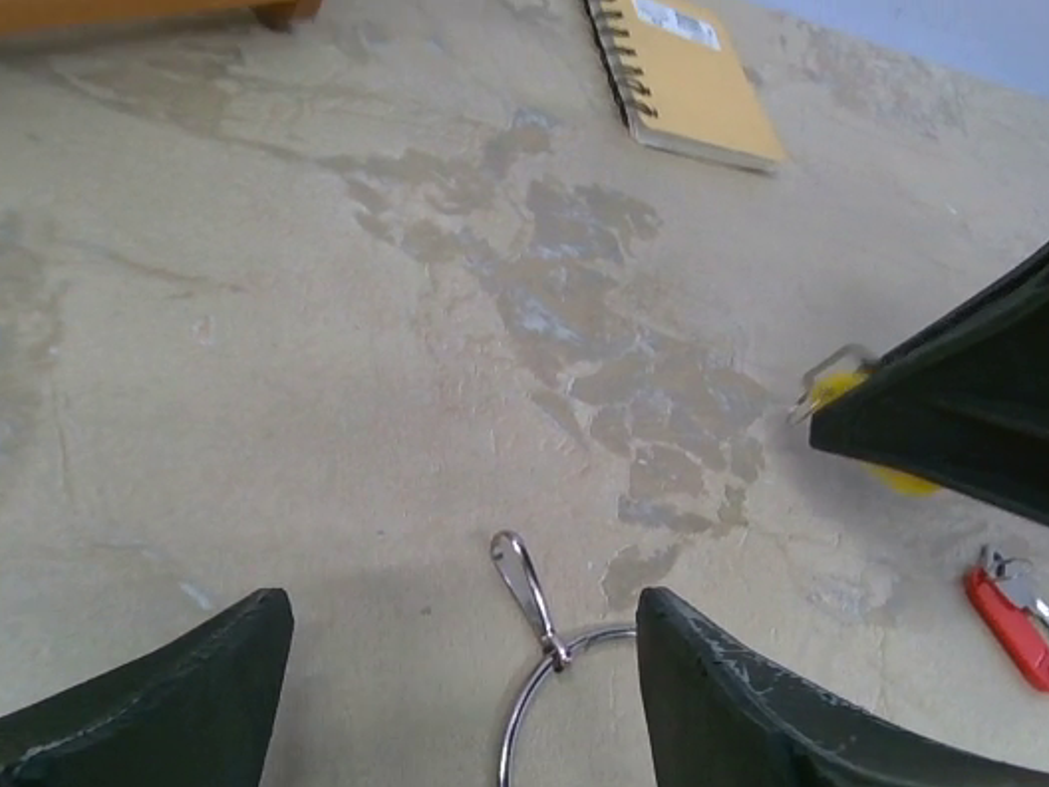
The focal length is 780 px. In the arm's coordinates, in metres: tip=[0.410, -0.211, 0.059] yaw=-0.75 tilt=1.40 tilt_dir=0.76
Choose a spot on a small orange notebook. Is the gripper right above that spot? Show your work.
Small orange notebook: pixel (682, 90)
Going straight down, the gripper lands at: (401, 672)
Gap right in the picture: about 0.102 m
Gap up in the picture: about 0.266 m
Picture right, in the arm's axes = (cos(yaw), sin(yaw)) = (cos(-0.75), sin(-0.75)) = (0.732, -0.682)
Picture up, in the arm's axes = (-sin(yaw), cos(yaw)) = (0.682, 0.732)
Move = gap right * picture right + gap up * picture up = 0.102 * (0.732, -0.682) + 0.266 * (0.682, 0.732) = (0.256, 0.125) m
Target = tip + move = (0.410, -0.211) + (0.256, 0.125) = (0.666, -0.086) m
Distance to move = sqrt(0.256^2 + 0.125^2) = 0.285 m
Lined up (within 0.02 m)? 0.285 >= 0.02, so no
